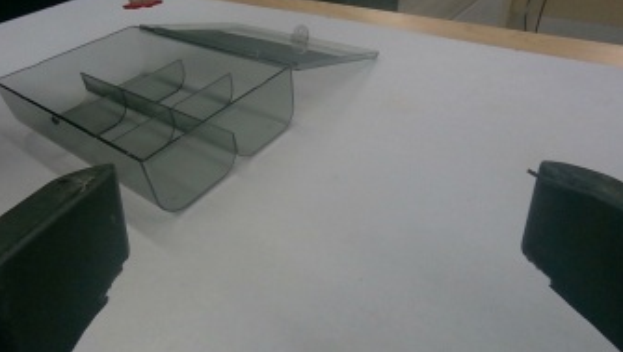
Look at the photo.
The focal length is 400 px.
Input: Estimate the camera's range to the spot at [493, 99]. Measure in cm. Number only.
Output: 30.3
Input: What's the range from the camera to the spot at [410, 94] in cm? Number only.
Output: 31.8
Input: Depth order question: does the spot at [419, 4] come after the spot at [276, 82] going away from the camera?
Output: yes
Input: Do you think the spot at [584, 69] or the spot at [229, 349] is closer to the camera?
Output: spot at [229, 349]
